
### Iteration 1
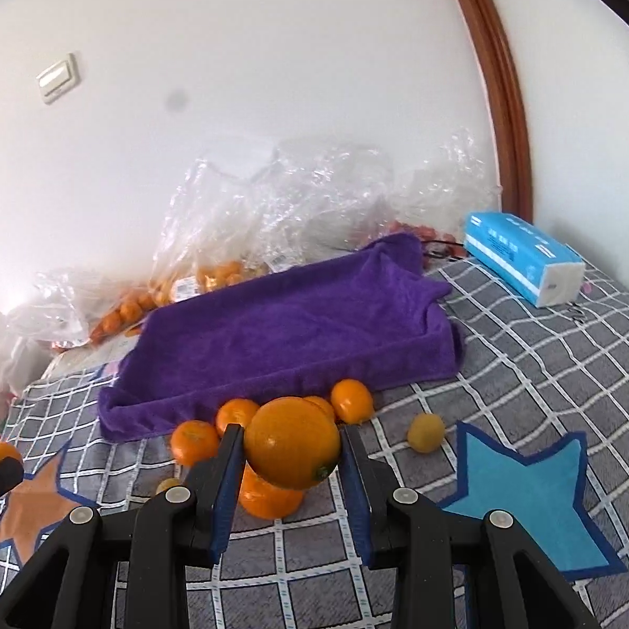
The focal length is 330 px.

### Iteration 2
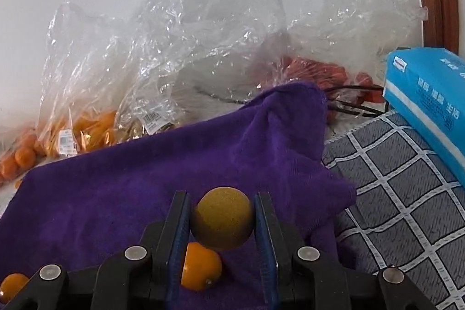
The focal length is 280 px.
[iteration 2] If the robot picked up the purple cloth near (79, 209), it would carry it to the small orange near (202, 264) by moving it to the right in the frame.
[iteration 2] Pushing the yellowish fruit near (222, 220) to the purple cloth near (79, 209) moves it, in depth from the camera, farther
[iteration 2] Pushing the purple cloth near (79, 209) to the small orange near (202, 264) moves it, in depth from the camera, closer
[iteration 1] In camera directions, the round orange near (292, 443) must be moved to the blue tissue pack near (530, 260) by 9.9 inches right, 5.0 inches up and 6.5 inches forward.
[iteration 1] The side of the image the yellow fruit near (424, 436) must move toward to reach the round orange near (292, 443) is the left.
